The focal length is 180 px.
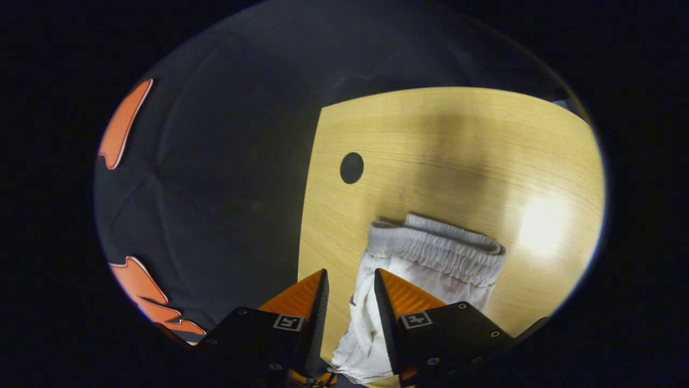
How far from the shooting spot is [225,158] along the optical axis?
244 mm

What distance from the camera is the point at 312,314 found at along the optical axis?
0.08m

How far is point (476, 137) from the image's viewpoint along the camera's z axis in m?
0.14

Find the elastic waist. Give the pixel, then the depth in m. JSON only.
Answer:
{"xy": [436, 248], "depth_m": 0.165}

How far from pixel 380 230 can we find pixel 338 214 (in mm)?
116

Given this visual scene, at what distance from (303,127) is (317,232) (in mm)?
271

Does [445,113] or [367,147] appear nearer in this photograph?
[445,113]

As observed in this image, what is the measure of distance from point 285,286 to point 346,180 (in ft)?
1.22

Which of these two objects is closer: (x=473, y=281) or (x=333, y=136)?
(x=473, y=281)

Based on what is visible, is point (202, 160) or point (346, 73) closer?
point (202, 160)

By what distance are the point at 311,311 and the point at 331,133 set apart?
1.146 feet

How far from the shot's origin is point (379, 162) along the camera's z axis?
0.818 feet

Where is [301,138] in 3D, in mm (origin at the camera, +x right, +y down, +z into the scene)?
(-100, -156, 364)

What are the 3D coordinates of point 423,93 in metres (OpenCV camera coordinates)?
(0.114, -0.172, 0.187)

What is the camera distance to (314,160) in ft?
1.26

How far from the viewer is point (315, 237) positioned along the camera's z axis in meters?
0.37

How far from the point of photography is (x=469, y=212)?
15.3cm

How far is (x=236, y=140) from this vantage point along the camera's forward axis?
0.825ft
